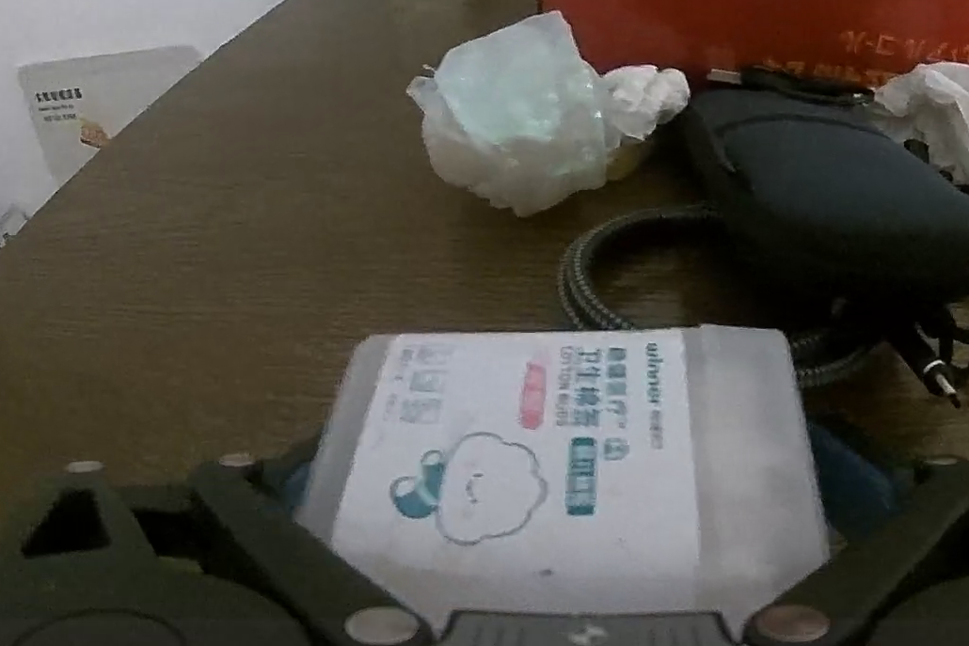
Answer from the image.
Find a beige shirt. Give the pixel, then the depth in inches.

I'd need a view that shows the beige shirt, and this one doesn't.

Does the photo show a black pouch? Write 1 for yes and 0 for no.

1

